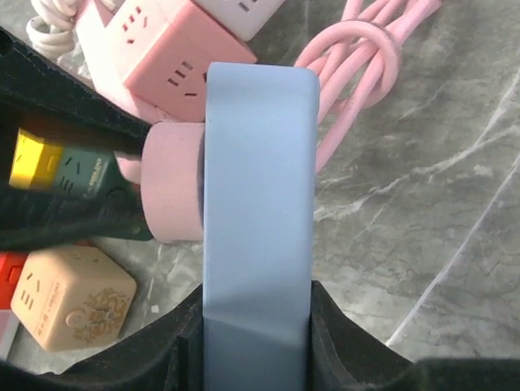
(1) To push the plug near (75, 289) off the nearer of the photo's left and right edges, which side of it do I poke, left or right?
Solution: right
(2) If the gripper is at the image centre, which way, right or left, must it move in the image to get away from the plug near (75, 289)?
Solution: right
